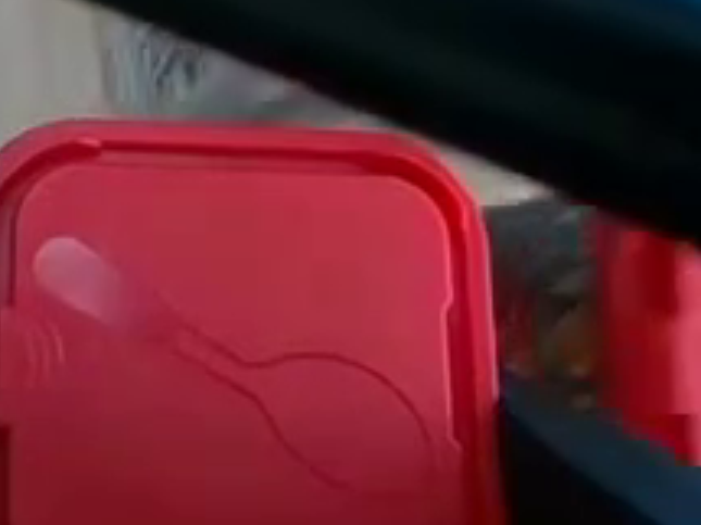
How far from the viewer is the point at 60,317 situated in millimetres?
82

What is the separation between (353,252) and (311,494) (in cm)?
2.0

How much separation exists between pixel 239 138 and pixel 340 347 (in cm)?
1.9

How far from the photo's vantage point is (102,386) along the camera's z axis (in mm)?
82

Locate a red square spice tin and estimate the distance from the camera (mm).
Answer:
(229, 366), 85 mm

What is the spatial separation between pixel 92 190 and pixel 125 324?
11 millimetres

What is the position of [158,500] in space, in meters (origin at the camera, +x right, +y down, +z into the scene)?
(-0.015, 0.018, 0.081)

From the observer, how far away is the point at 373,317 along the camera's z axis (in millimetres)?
90

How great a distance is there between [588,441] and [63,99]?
119mm

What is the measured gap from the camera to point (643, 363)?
6.03 inches

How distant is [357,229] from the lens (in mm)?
90

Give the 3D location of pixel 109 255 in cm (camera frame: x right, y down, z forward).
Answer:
(-1.9, 0.0, 8.4)

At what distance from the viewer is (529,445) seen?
9.2 cm

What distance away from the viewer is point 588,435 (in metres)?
0.09

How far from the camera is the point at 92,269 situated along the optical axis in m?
0.08
